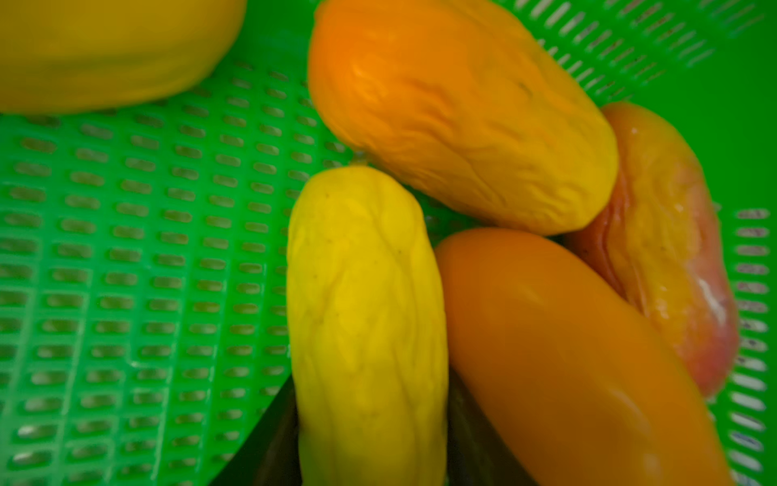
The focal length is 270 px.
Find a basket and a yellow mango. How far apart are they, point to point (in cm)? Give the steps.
Basket: at (147, 196), depth ≈ 9.3 cm
Yellow mango: at (365, 306), depth ≈ 6.3 cm
Difference in the image plane ≈ 8.1 cm
Depth difference = 9.3 − 6.3 = 3.0 cm
Total distance = √(difference in the image plane² + depth difference²) = √(8.1² + 3.0²) = 8.6 cm
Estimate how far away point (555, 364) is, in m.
0.072
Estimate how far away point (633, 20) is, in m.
0.100
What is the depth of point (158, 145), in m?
0.095
